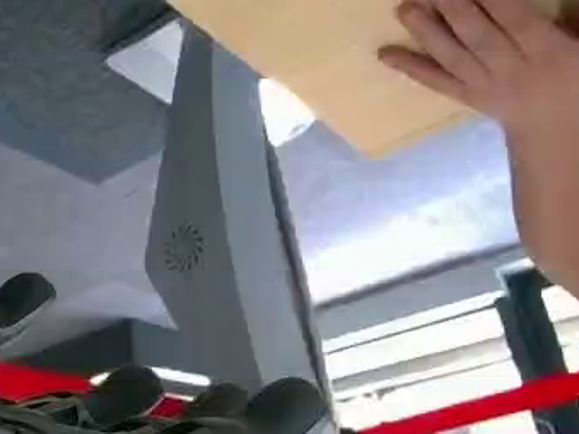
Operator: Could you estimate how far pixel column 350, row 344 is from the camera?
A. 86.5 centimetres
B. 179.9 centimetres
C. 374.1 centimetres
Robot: C.
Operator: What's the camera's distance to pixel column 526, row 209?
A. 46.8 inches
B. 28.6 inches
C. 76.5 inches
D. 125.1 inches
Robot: B.
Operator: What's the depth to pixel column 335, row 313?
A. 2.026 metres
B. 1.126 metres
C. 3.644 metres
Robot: C.
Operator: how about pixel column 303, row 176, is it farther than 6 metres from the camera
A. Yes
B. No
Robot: B.
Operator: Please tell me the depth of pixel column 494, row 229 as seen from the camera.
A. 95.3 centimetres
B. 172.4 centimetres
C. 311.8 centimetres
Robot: C.
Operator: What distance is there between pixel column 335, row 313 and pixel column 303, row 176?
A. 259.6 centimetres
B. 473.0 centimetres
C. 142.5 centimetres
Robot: C.
